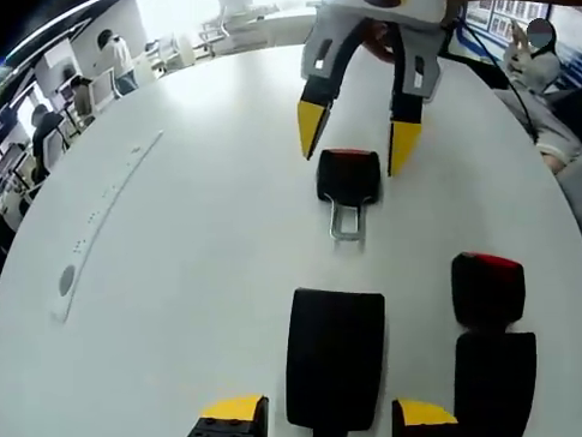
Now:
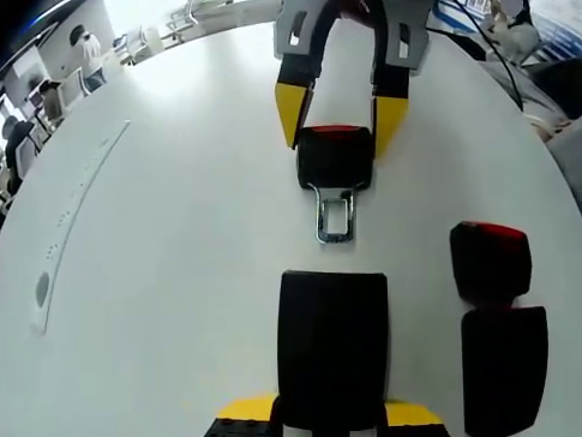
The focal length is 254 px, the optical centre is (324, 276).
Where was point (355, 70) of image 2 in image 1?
[376, 95]
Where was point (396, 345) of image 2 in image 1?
[394, 359]
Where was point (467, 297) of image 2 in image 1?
[463, 321]
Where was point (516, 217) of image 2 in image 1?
[518, 246]
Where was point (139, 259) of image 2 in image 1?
[163, 262]
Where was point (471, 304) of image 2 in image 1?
[466, 327]
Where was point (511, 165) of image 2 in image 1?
[519, 194]
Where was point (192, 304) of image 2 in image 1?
[211, 307]
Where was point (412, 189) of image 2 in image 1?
[420, 216]
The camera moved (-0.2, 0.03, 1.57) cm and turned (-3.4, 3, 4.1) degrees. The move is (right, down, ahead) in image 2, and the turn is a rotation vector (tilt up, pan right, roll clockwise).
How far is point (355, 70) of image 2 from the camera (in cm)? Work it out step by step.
Match in image 1: (376, 95)
Lens distortion: too large to triangulate
Depth by eye ≈ 23.4 cm
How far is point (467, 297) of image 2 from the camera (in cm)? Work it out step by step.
Match in image 1: (463, 321)
Lens distortion: too large to triangulate
Depth by eye ≈ 13.4 cm
